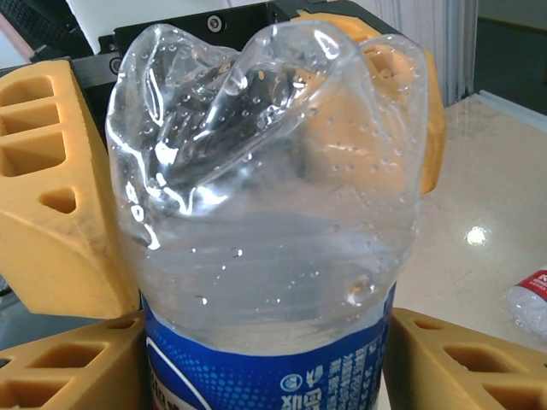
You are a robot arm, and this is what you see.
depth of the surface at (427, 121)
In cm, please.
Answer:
6.6 cm.
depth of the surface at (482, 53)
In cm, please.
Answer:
227.3 cm.
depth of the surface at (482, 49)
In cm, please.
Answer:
230.7 cm.
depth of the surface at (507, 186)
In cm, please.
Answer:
55.3 cm.
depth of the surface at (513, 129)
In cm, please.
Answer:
63.8 cm.
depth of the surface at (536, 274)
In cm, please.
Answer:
38.5 cm.
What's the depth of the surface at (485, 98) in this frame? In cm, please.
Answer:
73.3 cm.
